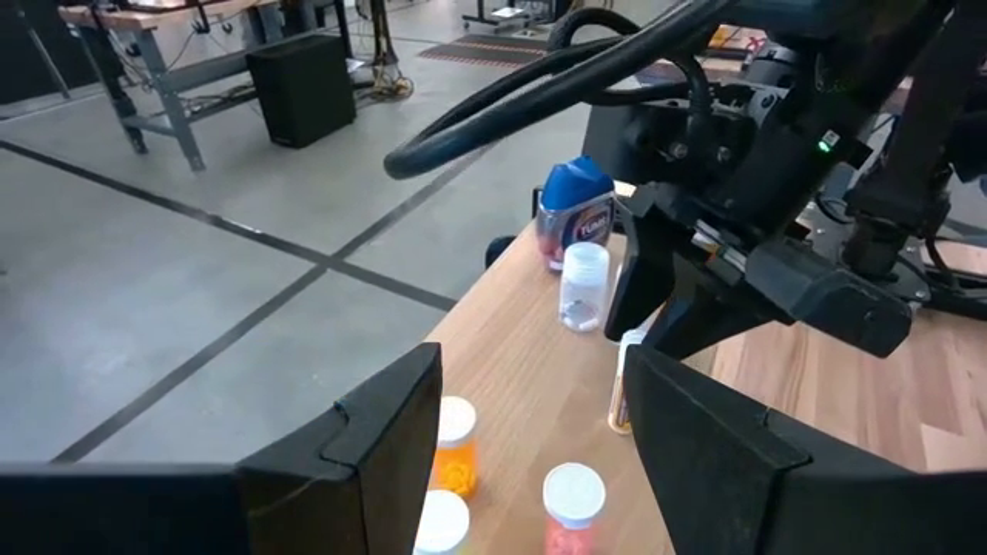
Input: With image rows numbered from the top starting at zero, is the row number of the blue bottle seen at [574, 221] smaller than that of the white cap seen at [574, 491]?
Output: Yes
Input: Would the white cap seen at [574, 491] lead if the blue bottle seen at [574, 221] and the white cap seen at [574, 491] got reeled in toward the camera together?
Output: Yes
